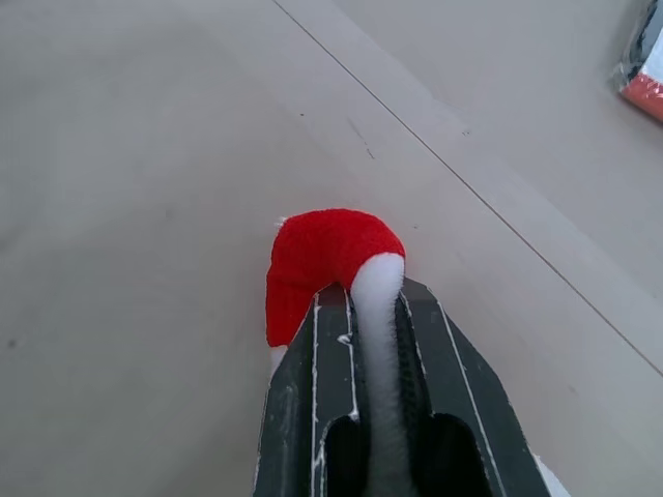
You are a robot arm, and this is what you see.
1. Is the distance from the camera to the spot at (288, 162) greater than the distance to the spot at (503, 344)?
yes
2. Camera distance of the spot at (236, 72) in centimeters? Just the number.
14.5
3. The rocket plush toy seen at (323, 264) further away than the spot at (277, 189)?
no
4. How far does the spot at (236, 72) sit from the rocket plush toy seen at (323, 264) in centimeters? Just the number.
9.1
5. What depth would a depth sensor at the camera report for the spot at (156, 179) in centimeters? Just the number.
12.2
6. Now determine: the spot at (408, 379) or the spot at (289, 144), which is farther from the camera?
spot at (289, 144)
